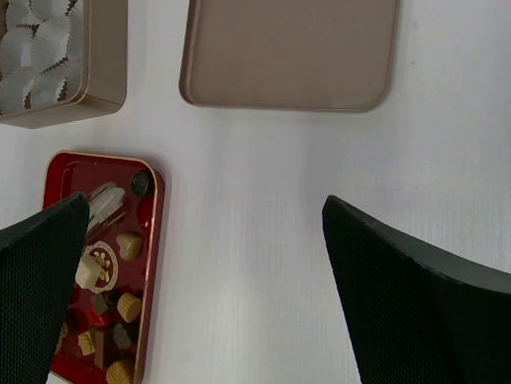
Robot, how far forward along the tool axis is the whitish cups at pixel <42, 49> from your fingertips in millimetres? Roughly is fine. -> 313mm
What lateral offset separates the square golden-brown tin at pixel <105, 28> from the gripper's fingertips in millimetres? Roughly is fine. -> 110mm to the left
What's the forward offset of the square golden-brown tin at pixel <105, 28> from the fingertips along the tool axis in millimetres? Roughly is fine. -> 280mm
